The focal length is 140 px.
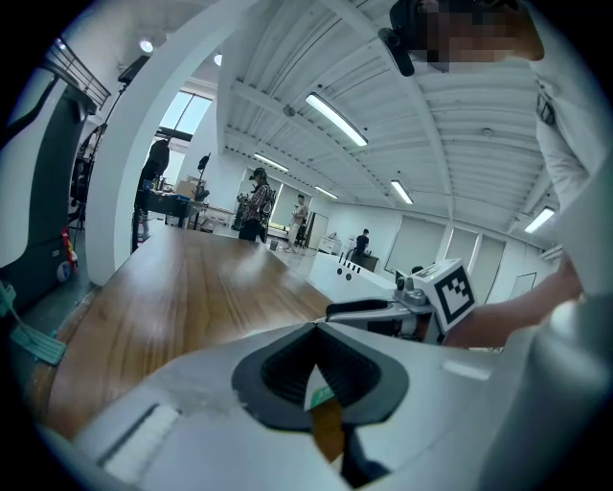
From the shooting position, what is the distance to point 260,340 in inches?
2.93

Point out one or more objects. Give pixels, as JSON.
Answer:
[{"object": "pack", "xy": [321, 392]}]

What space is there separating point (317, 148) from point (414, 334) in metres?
3.871

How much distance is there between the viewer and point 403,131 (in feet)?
5.483

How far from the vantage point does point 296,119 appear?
2046mm

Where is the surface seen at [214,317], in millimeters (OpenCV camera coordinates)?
(-180, 131, 227)

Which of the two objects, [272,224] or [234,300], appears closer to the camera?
[234,300]

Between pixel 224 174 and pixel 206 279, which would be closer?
pixel 206 279

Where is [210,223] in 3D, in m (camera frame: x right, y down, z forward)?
(-3.085, -0.740, 3.930)

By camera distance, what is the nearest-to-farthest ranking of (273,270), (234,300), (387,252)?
(234,300), (273,270), (387,252)

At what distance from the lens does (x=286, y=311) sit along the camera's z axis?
338mm

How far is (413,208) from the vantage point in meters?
3.902

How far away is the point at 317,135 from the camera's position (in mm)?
2326

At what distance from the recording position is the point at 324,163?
375.2cm

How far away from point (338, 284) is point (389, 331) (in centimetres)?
218.2

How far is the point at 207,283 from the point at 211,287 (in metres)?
0.021

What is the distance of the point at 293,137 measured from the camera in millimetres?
2926

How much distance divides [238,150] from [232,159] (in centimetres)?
41.2
